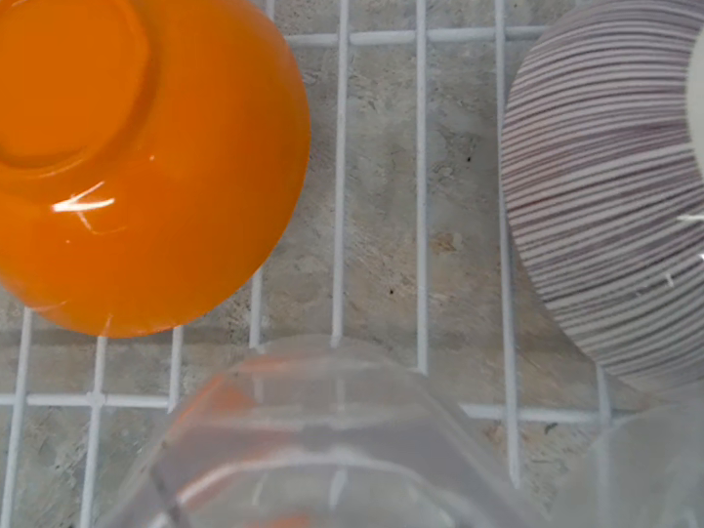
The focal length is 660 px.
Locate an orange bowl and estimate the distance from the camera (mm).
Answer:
(120,139), 157 mm

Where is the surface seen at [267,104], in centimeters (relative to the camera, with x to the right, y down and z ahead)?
(-2.5, -4.3, 18.2)

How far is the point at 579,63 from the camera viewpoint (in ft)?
0.533

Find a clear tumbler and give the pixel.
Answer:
[345, 441]

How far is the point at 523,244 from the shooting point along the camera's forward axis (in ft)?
0.563

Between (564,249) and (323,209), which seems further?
(323,209)

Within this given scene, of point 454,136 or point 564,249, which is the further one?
point 454,136

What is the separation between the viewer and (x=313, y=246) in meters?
0.229

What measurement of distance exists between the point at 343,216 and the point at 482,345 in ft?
0.202

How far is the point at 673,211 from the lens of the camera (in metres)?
0.147

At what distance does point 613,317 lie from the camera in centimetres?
16.2

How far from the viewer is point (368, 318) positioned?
22.4 cm

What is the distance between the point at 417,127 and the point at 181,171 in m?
0.097

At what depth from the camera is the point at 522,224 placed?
17.0 centimetres

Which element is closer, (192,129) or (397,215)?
(192,129)

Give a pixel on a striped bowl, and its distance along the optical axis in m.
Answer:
(628,197), 0.150 m

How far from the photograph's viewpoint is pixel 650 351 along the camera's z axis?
0.163 m

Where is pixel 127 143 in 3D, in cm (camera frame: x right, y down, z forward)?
(-5.6, -2.8, 15.9)

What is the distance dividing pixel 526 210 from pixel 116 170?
4.09 inches

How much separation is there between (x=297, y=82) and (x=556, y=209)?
0.088 metres
